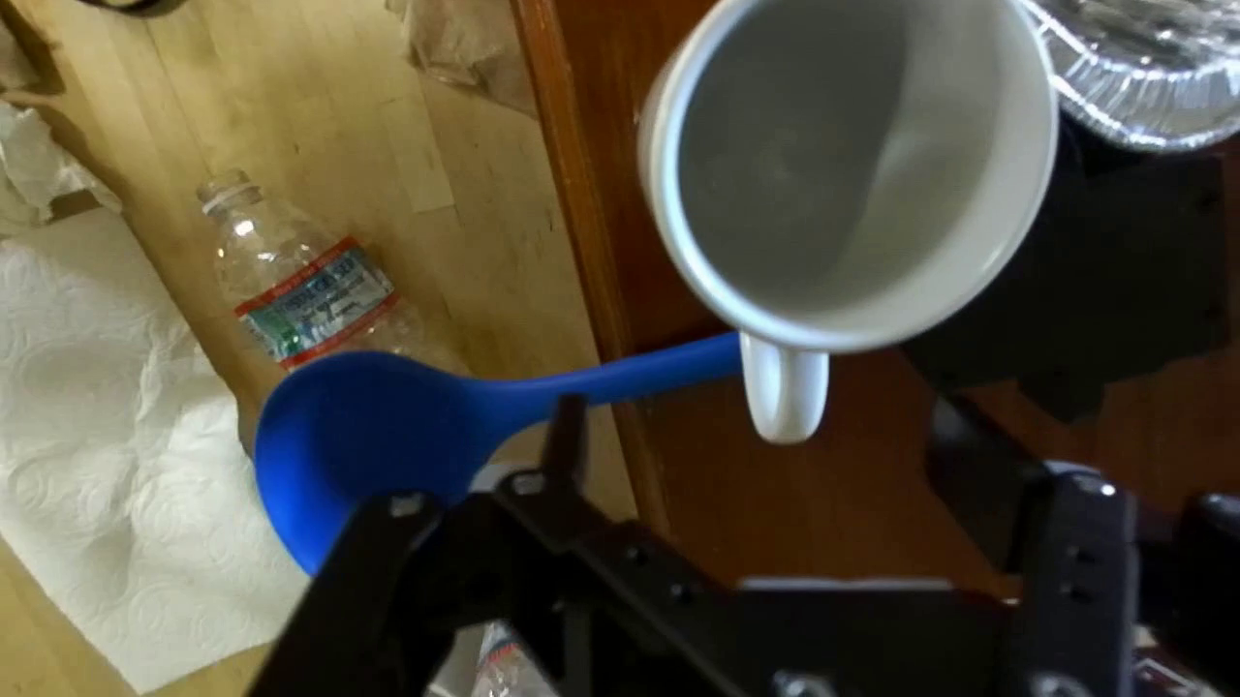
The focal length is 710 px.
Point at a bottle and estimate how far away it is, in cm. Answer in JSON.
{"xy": [316, 303], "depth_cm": 34.9}
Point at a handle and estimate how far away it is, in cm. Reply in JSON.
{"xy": [786, 374], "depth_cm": 18.5}
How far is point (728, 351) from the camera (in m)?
0.24
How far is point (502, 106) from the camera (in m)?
0.38
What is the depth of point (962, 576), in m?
0.30
